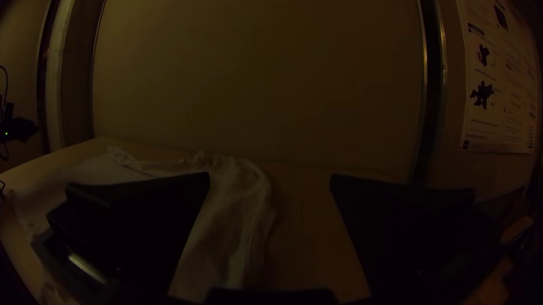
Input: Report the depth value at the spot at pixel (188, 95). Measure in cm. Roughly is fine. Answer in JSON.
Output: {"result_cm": 60}
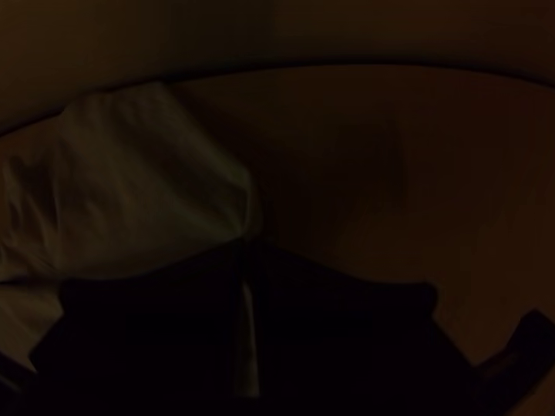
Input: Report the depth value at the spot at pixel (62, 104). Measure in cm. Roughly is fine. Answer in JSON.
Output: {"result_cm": 15}
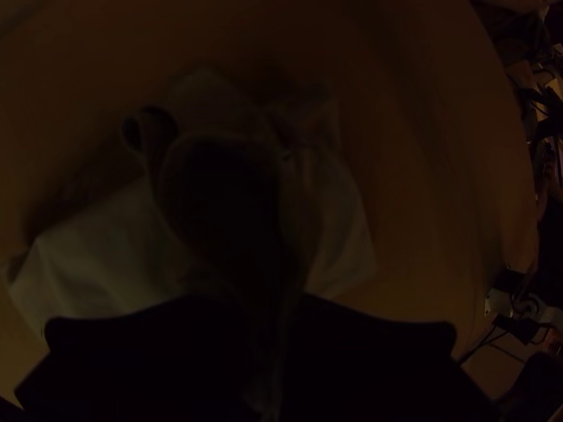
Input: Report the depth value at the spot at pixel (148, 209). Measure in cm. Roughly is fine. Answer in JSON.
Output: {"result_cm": 15}
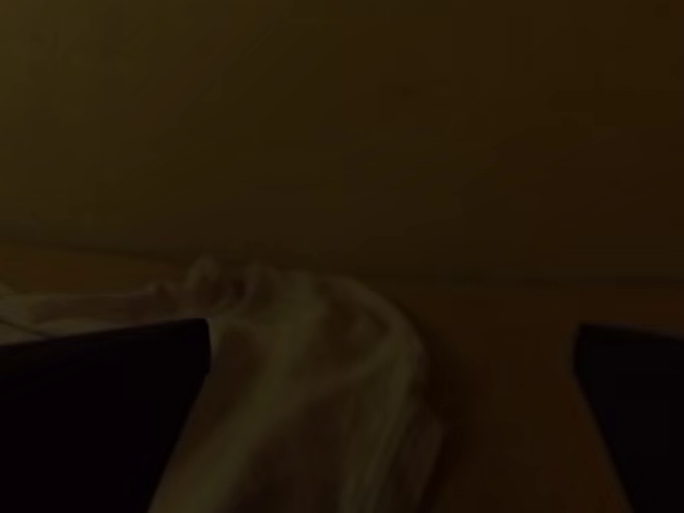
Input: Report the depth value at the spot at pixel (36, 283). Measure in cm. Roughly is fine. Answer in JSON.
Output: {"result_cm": 57}
